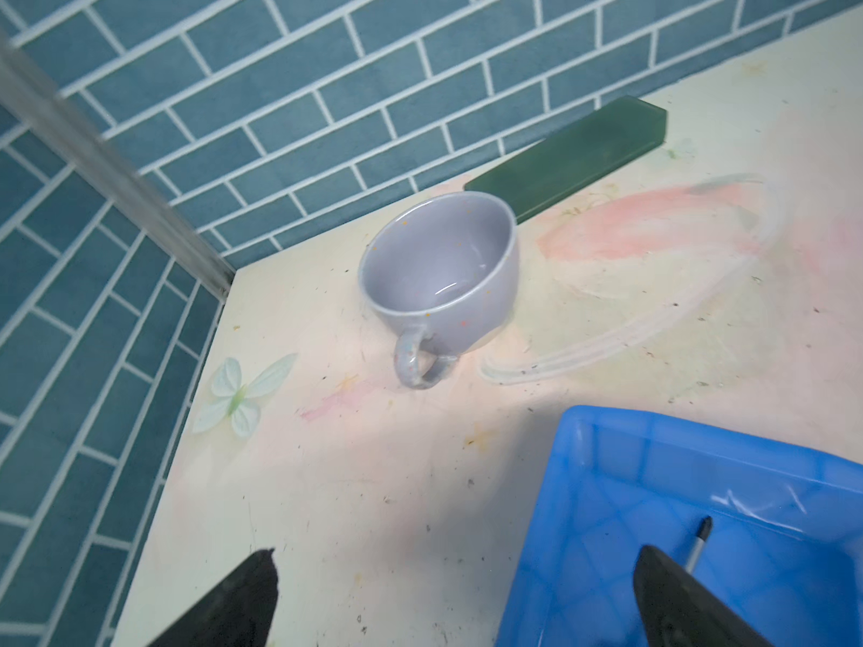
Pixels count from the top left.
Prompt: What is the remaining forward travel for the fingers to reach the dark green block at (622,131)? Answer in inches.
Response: 13.5 in

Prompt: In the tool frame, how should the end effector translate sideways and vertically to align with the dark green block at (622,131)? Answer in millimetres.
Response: right by 170 mm; up by 107 mm

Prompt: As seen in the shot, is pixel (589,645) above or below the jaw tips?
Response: below

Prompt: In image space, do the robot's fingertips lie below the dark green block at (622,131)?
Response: yes

